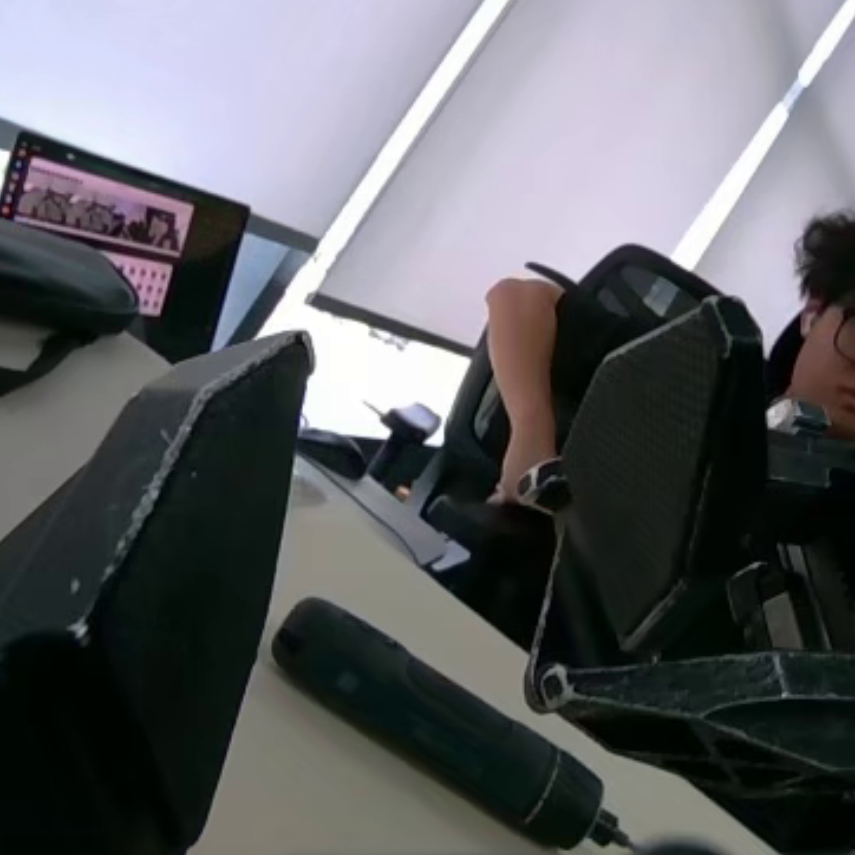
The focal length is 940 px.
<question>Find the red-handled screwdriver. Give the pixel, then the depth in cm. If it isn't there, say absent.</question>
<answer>absent</answer>
